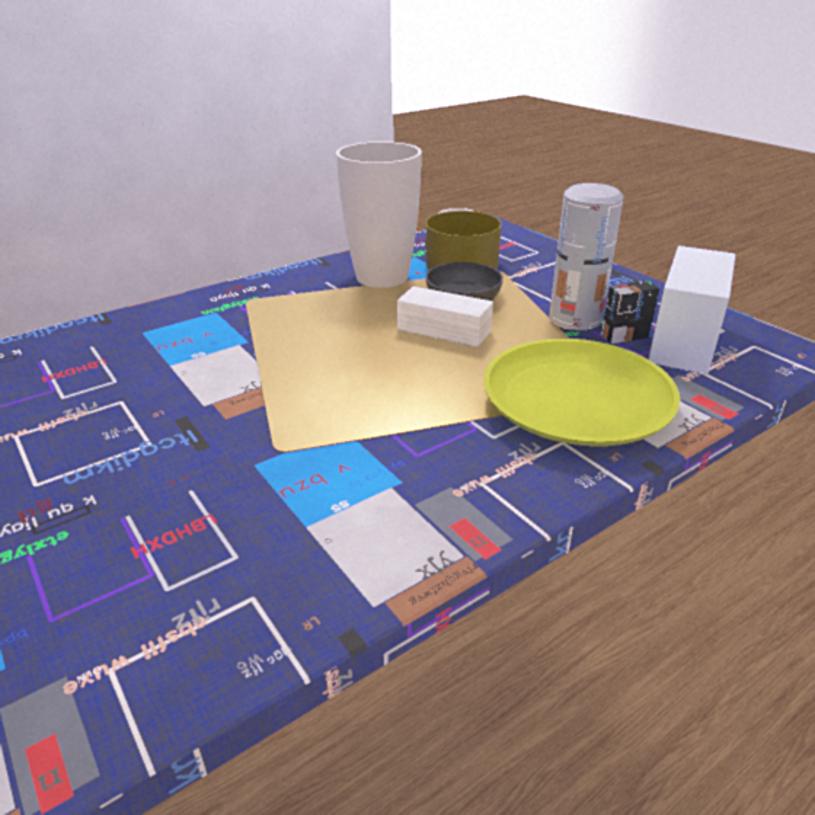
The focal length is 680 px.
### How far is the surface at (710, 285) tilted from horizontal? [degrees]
0

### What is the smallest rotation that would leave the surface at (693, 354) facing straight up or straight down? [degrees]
90

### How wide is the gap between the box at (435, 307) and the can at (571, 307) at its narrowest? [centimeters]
6

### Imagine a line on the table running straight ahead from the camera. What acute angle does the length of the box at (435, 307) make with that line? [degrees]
64

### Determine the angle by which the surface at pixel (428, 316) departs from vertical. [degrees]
0

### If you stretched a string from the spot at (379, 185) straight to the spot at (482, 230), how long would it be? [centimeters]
19

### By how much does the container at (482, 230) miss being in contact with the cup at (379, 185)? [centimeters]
2

